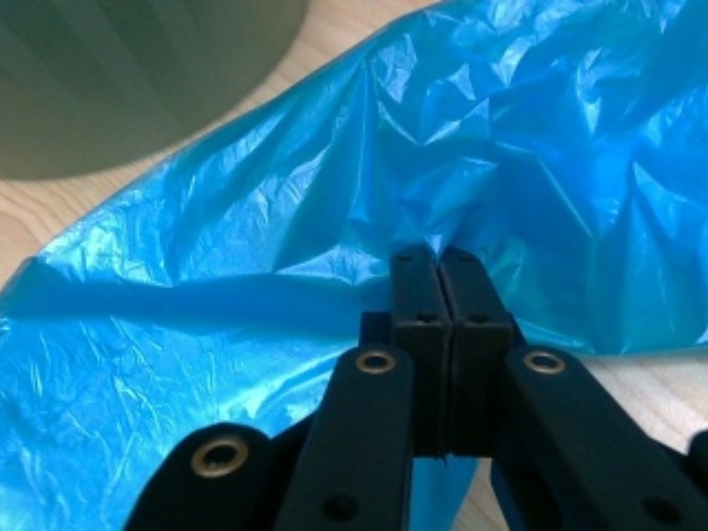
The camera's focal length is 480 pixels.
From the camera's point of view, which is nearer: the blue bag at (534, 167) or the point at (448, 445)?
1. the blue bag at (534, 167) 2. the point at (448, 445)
2. the point at (448, 445)
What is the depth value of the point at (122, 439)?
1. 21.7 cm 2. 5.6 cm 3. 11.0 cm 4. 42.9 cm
3. 11.0 cm
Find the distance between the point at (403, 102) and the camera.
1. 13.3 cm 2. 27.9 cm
1. 13.3 cm
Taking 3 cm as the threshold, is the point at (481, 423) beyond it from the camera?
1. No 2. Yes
2. Yes
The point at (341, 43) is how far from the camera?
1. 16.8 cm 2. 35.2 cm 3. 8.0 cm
1. 16.8 cm
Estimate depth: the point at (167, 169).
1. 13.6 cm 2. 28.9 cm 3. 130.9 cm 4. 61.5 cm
1. 13.6 cm
